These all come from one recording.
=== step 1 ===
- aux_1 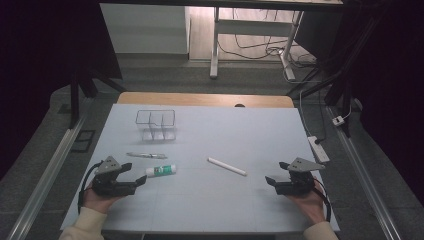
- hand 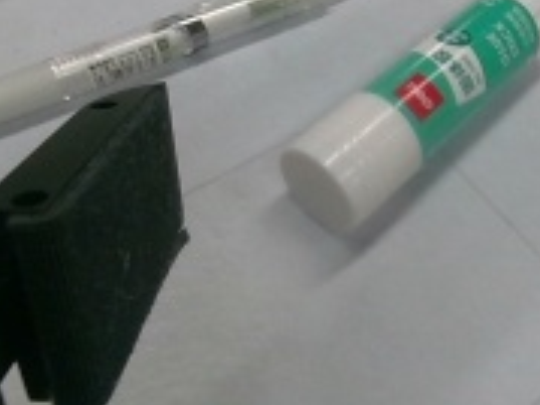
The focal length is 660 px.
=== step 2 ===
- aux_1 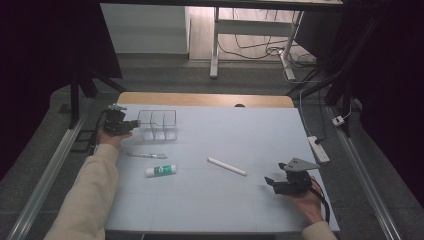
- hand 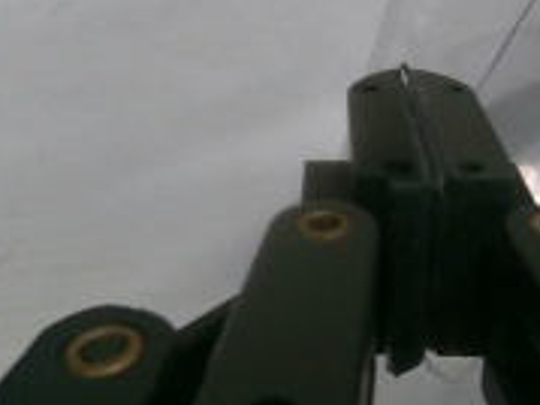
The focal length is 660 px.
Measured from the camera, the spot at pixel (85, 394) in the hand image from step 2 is 61 millimetres away.
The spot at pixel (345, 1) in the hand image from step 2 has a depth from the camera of 186 millimetres.
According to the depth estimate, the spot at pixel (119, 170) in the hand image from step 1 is 91 millimetres from the camera.
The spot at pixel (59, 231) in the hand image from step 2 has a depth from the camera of 151 millimetres.
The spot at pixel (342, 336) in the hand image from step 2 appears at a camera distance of 63 millimetres.
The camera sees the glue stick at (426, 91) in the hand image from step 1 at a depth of 160 millimetres.
